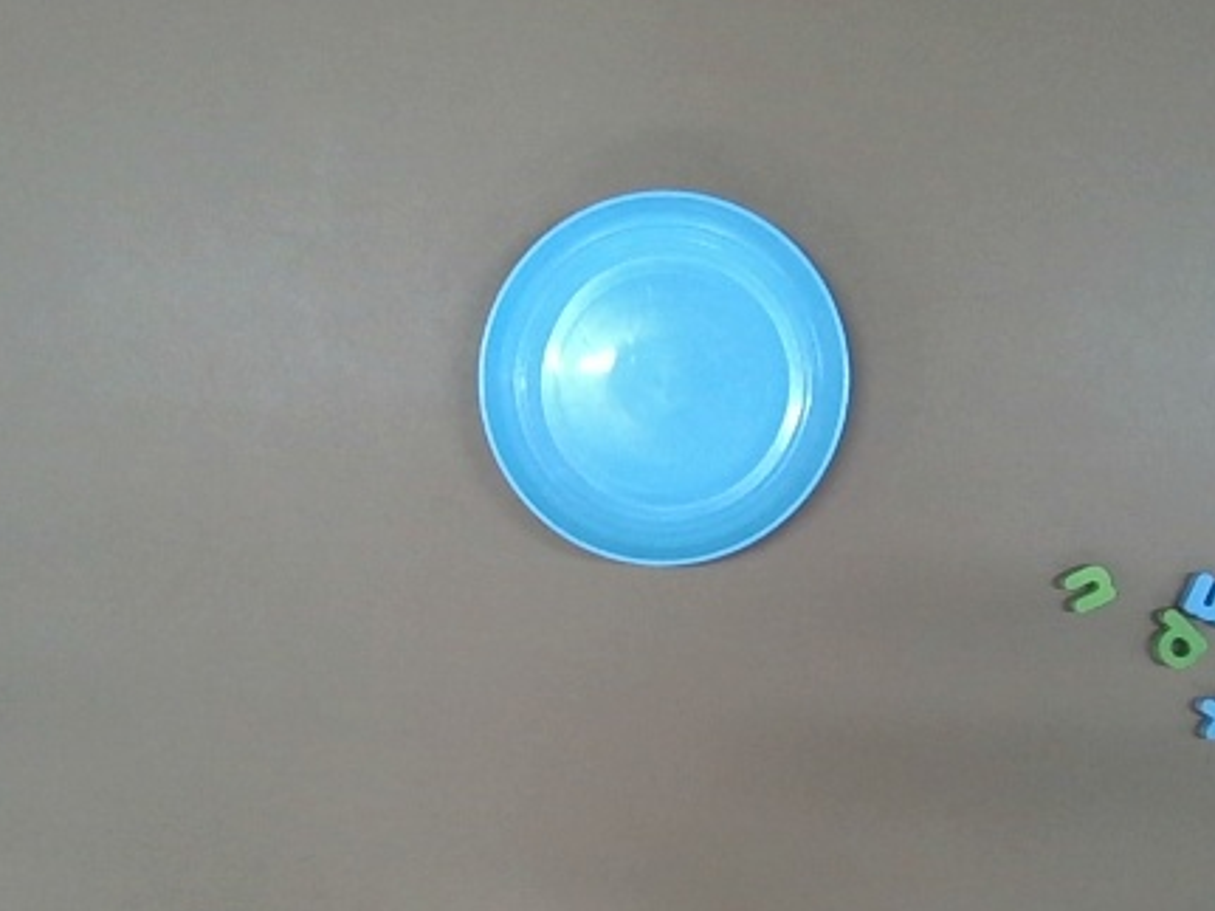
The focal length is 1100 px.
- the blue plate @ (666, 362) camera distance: 24 inches
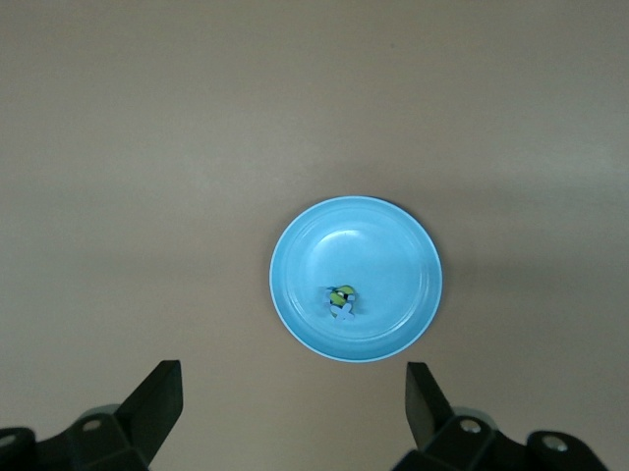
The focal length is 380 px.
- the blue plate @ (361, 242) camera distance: 18 inches
